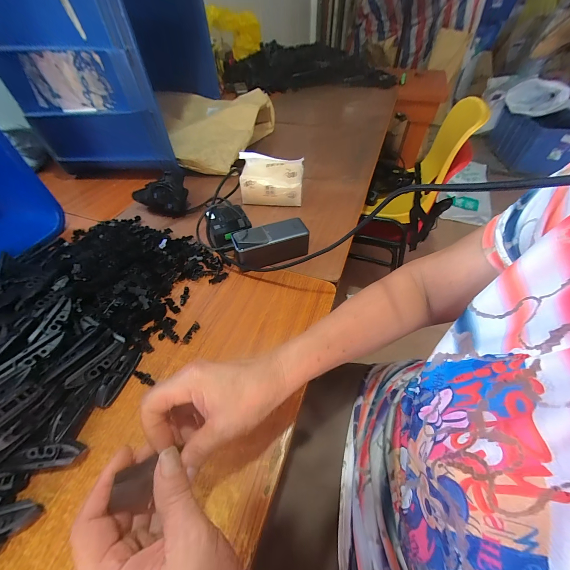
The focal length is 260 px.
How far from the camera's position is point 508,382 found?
7.07 inches

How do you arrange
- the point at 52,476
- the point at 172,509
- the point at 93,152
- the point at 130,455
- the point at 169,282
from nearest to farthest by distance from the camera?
1. the point at 172,509
2. the point at 130,455
3. the point at 52,476
4. the point at 169,282
5. the point at 93,152

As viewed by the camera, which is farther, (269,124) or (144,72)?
(269,124)

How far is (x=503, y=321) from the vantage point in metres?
0.209

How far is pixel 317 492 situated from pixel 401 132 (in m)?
2.373

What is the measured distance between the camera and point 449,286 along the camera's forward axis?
270 mm

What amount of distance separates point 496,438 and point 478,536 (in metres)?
0.060

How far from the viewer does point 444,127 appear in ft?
2.840

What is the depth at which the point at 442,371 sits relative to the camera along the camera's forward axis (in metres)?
0.234

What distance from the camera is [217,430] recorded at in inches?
8.32

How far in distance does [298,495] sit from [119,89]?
0.809 metres

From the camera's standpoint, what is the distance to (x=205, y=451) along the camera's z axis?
21.1 cm

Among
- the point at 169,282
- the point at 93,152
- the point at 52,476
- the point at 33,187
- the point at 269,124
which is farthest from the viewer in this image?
the point at 269,124

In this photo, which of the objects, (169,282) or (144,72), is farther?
(144,72)

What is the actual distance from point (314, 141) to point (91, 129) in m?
0.661

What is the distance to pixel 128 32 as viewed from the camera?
46.2 centimetres

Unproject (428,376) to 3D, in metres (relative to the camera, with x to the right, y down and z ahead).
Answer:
(0.135, 0.086, 0.242)

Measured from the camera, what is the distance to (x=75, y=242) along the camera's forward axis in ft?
1.592

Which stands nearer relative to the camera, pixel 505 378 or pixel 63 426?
pixel 505 378

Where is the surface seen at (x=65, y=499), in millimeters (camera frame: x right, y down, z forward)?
(-221, 216, 258)

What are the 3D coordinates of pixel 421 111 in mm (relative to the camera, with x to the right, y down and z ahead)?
(650, -825, 1217)

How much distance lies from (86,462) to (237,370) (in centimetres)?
21.3

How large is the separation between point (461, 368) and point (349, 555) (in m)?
0.248
